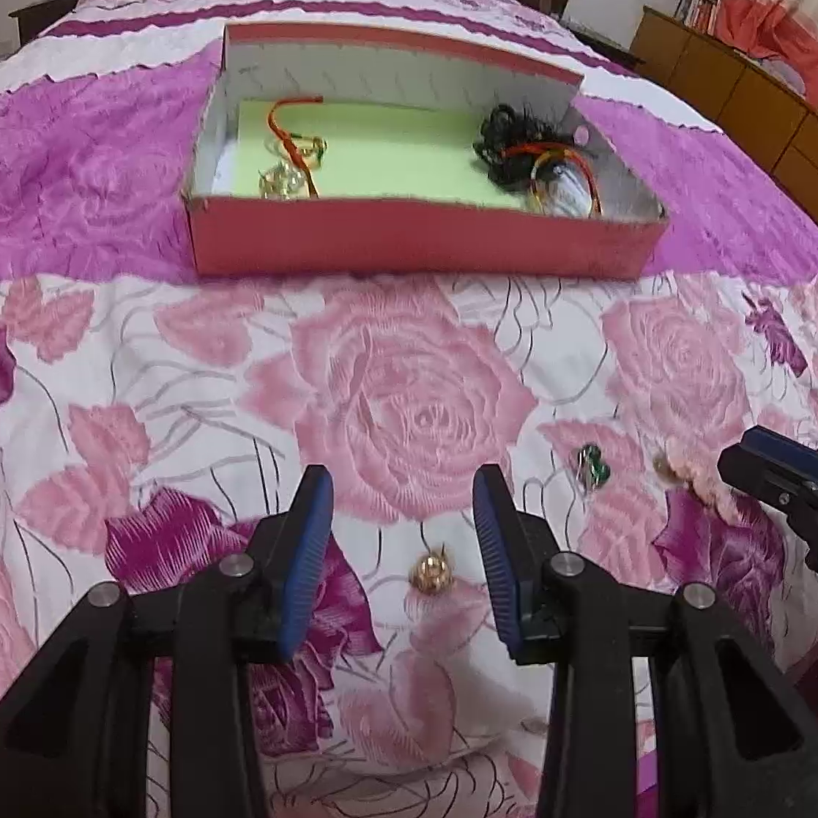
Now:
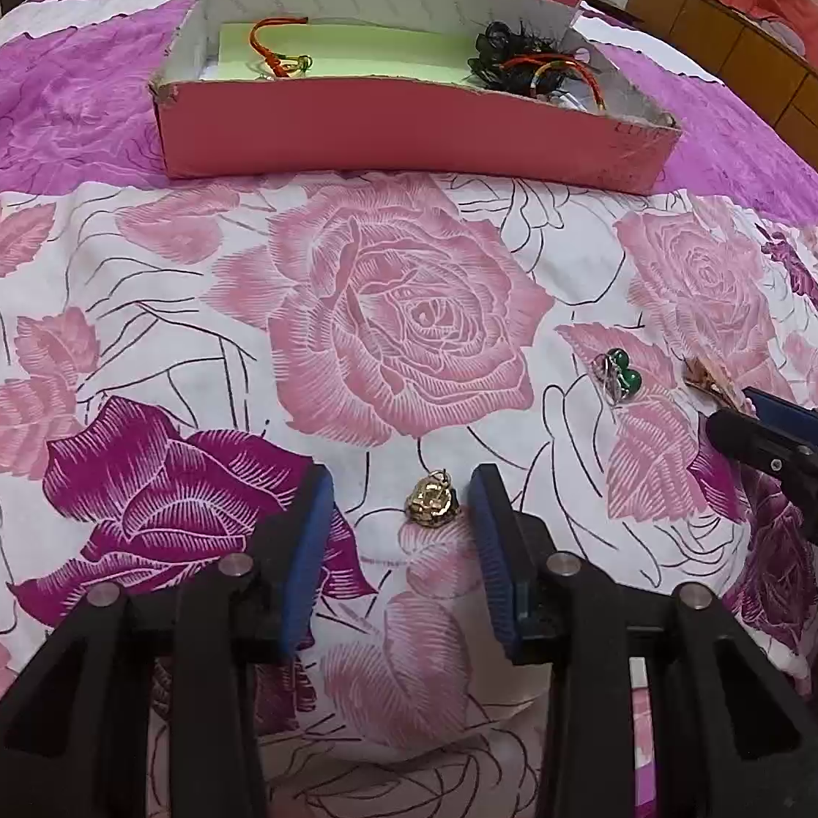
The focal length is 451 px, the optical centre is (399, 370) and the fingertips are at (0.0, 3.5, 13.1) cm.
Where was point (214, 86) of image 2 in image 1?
[242, 202]
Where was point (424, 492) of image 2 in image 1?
[425, 565]
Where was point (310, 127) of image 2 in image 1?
[327, 239]
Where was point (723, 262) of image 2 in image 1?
[703, 343]
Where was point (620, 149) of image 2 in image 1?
[610, 244]
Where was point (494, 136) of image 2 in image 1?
[493, 243]
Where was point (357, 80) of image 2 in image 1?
[370, 201]
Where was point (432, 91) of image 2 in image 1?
[437, 210]
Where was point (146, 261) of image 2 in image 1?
[185, 364]
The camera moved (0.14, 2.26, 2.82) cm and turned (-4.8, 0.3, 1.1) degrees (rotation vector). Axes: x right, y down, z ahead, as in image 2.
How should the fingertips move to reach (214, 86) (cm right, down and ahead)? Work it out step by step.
Match in image 1: (242, 202)
Lens distortion: too large to triangulate
Depth by eye ≈ 13.0 cm
Right of the camera ≈ -6.7 cm
Down from the camera ≈ -10.3 cm
Offset = (right, down, depth) − fingertips = (-6.7, -10.3, 13.0) − (0.0, 3.5, 13.1) = (-6.7, -13.8, -0.1) cm
Between the fingers? no
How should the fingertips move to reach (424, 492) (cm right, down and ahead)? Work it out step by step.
Match in image 1: (425, 565)
Lens distortion: too large to triangulate
Depth by eye ≈ 11.5 cm
Right of the camera = (x − centre x) × depth / focal length = (424 − 399) × 11.5 / 451 = 0.6 cm
Down from the camera = (y − centre y) × depth / focal length = (492 − 370) × 11.5 / 451 = 3.1 cm
Offset = (right, down, depth) − fingertips = (0.6, 3.1, 11.5) − (0.0, 3.5, 13.1) = (0.6, -0.4, -1.6) cm
Between the fingers? yes
